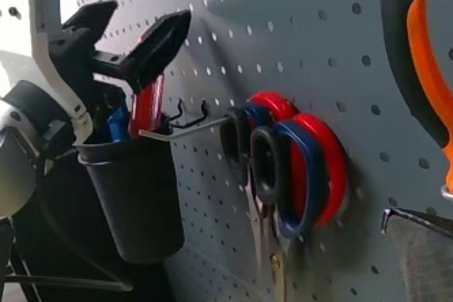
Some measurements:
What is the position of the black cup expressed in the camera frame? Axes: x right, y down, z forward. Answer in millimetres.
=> (-14, -12, 410)
